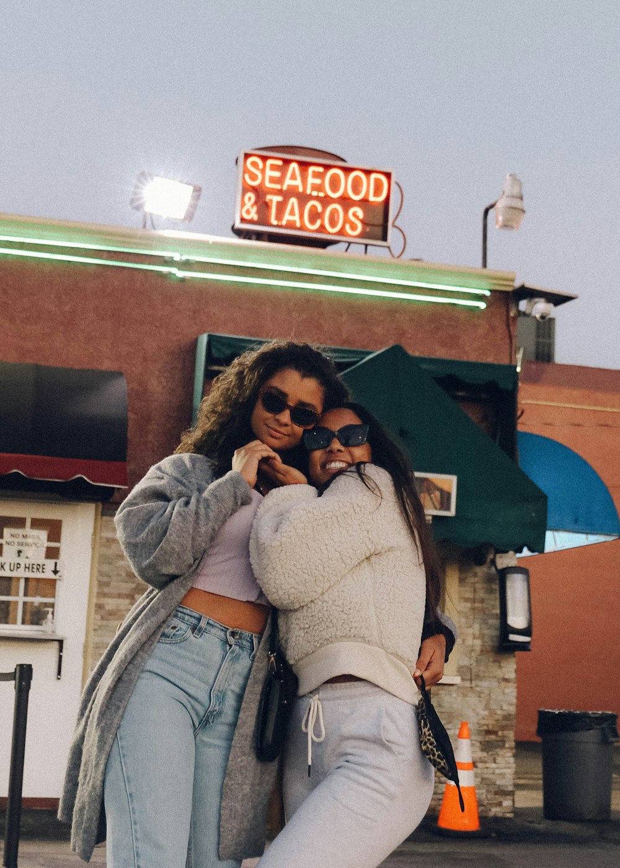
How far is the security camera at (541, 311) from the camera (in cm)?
1027.3
